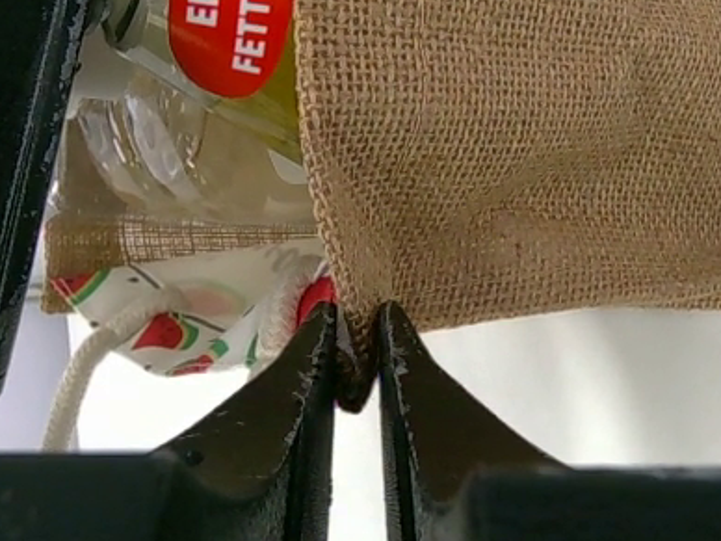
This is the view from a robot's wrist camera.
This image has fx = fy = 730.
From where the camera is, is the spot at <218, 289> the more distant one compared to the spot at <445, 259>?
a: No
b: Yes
b

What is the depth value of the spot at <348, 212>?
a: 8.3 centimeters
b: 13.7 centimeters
b

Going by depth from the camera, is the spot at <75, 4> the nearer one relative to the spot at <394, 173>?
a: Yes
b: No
a

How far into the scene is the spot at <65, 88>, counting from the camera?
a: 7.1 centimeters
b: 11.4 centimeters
b

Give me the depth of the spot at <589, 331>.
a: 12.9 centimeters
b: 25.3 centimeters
b

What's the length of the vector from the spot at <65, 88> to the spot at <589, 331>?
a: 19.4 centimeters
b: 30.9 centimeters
a

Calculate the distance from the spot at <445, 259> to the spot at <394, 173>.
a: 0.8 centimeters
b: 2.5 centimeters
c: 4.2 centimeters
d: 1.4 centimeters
b

